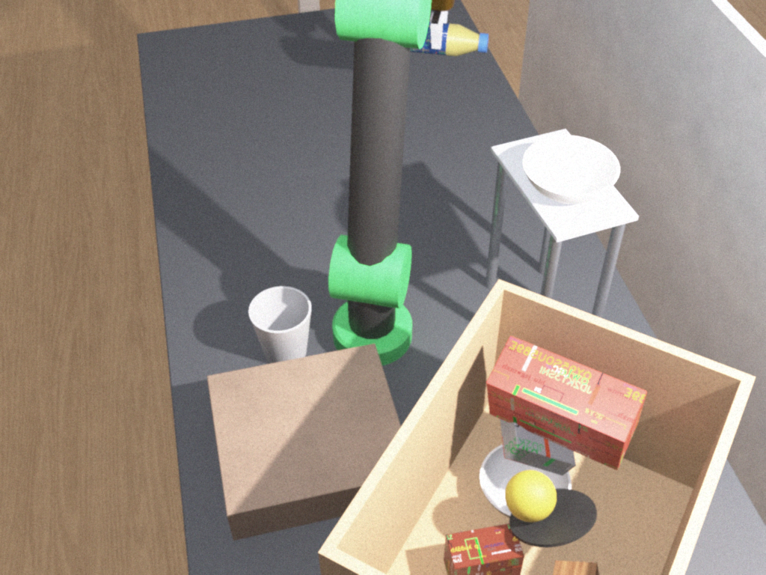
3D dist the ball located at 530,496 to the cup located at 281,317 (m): 0.461
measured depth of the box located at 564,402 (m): 0.996
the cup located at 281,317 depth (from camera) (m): 1.292
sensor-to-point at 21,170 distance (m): 2.788
